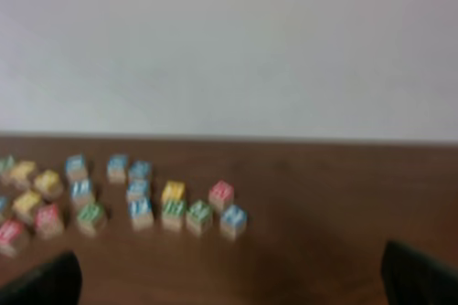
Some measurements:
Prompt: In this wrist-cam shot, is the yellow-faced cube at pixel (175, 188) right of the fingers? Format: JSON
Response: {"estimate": false}

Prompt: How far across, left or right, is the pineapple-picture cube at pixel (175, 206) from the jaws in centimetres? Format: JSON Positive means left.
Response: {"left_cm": 7.6}

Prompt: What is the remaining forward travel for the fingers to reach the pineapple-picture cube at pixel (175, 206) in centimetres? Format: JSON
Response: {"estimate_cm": 30.9}

